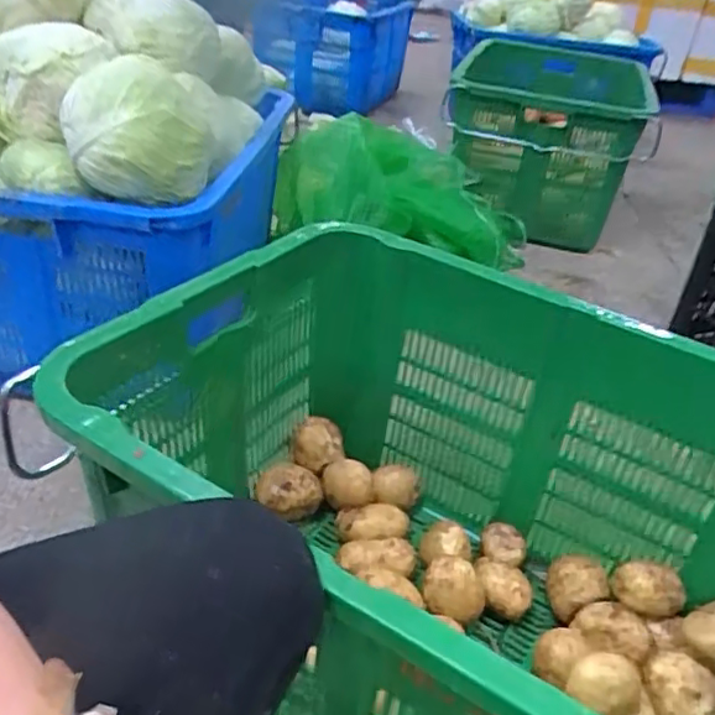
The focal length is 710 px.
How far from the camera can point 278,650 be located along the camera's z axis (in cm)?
35.5

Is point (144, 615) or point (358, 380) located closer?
point (144, 615)

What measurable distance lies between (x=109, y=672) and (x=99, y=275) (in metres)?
0.699

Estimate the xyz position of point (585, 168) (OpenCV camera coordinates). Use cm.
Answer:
(66.5, -55.0, 205.9)

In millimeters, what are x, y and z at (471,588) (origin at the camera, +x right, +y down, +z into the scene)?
(132, 265, 812)

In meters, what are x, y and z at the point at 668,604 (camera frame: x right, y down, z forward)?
(0.350, 0.278, 0.795)

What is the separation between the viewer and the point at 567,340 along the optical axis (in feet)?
2.634

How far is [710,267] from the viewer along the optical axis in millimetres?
1482

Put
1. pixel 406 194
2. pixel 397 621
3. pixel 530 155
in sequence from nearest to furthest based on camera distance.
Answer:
1. pixel 397 621
2. pixel 406 194
3. pixel 530 155

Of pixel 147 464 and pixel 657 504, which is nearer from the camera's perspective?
pixel 147 464

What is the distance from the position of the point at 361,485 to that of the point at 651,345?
0.400 metres

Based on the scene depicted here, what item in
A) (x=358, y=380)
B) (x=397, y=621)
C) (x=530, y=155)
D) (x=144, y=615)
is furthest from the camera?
(x=530, y=155)

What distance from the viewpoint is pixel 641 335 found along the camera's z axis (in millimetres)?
751

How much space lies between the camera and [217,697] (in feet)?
1.136

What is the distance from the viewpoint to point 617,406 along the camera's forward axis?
804 mm

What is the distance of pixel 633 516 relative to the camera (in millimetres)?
846

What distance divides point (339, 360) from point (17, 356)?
1.549 ft

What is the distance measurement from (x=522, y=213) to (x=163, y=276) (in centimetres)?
166.1

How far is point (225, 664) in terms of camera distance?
34.7 cm

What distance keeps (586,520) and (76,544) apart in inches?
26.55

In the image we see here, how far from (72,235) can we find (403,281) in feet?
1.439

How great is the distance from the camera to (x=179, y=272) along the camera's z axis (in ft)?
3.147

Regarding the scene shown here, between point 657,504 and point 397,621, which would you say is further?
point 657,504
